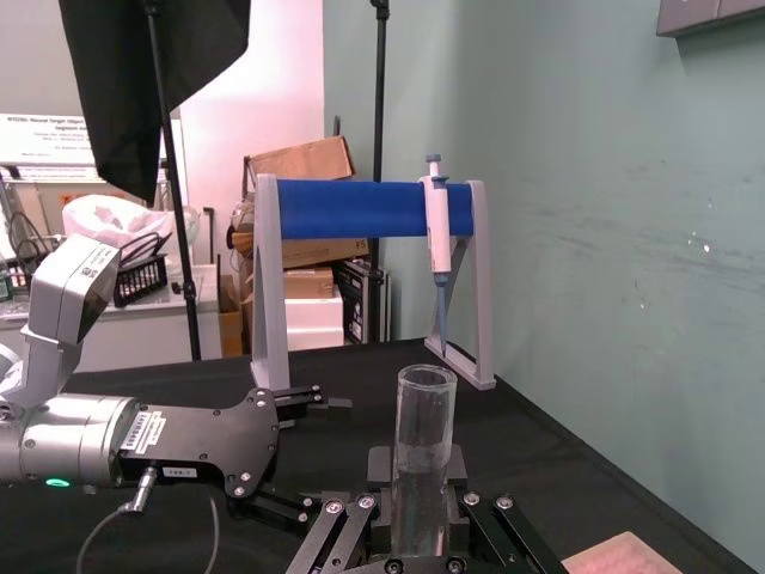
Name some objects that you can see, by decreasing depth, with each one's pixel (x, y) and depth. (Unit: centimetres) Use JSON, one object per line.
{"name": "cardboard box", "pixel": [230, 312], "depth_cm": 207.8}
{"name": "cardboard box", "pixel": [313, 282], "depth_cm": 176.7}
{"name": "white box", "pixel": [297, 339], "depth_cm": 171.9}
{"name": "cardboard box", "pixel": [328, 158], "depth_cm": 171.0}
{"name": "white box", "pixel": [300, 313], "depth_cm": 170.9}
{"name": "white plastic bag", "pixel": [114, 221], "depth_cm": 128.7}
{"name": "black basket", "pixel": [136, 280], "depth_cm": 116.5}
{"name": "black basket", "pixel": [20, 275], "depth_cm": 116.3}
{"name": "black light stand", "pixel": [383, 20], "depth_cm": 97.2}
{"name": "black softbox", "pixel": [134, 61], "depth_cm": 96.1}
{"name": "blue and gray rack", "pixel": [285, 208], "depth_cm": 52.9}

